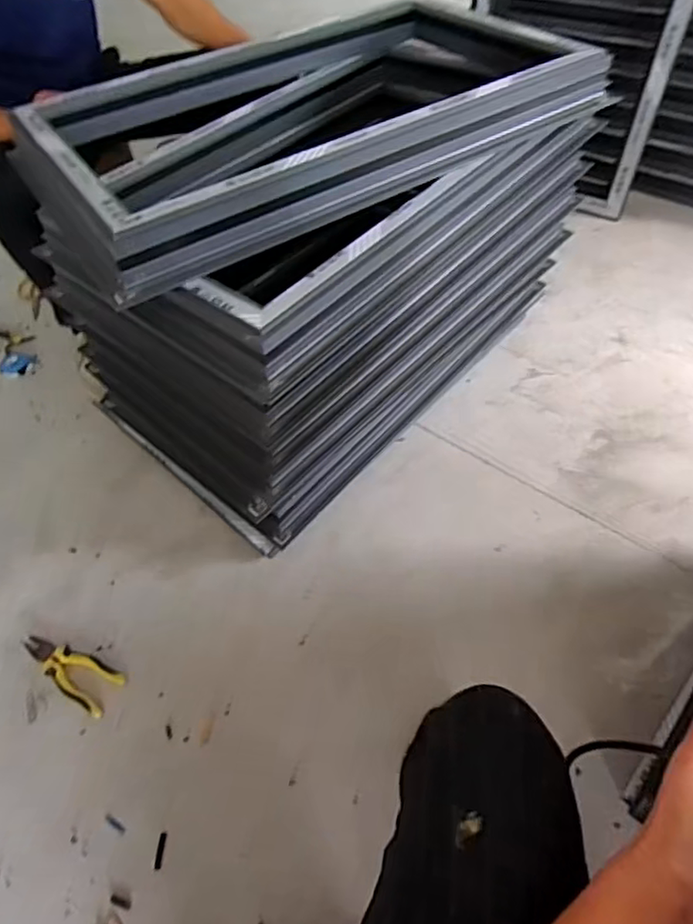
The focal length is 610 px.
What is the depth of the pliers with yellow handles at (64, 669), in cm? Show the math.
Edges: (25, 649), (100, 702)
Physical span ≈ 15.0 cm
Apparent span = sqrt((100 - 25)^2 + (702 - 649)^2) = 92 px
Distance from the camera = focal length * physical span / apparent span = 610 * 15.0 / 92 = 99.5 cm
